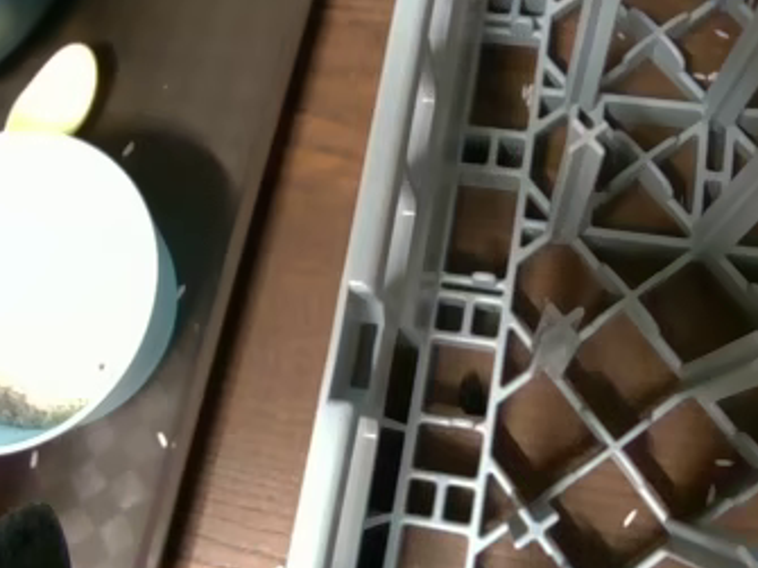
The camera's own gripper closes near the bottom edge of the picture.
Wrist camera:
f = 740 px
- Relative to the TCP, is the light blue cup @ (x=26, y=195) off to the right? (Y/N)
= N
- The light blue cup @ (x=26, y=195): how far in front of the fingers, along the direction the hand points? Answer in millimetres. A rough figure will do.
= 206
